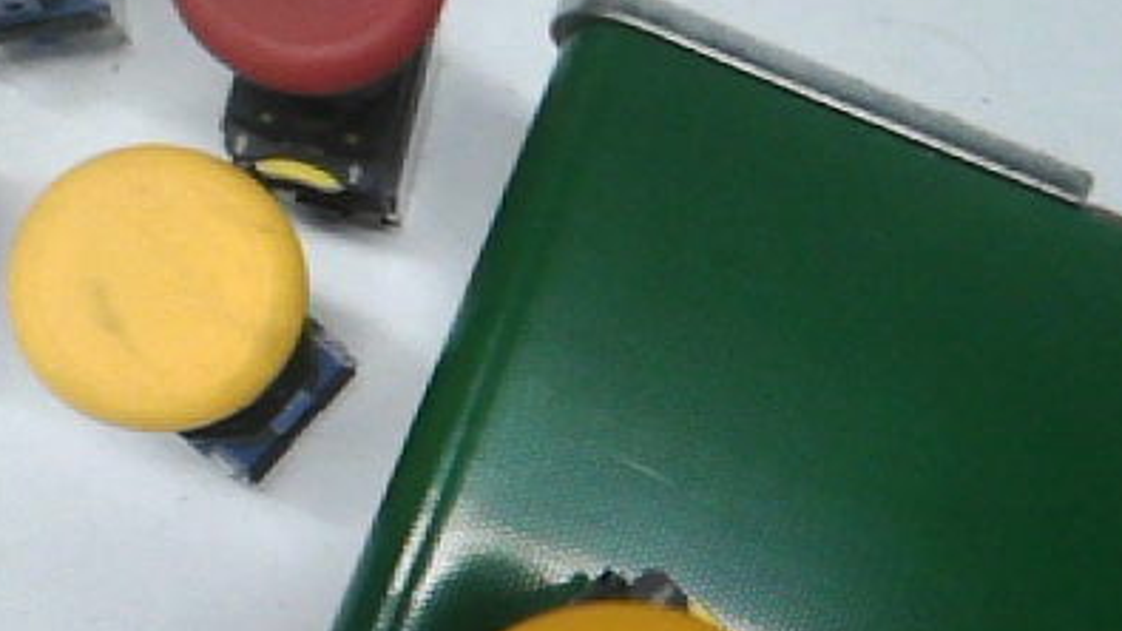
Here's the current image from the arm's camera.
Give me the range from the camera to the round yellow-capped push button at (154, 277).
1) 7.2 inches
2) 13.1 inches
1
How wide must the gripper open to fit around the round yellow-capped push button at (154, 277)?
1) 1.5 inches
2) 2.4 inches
1
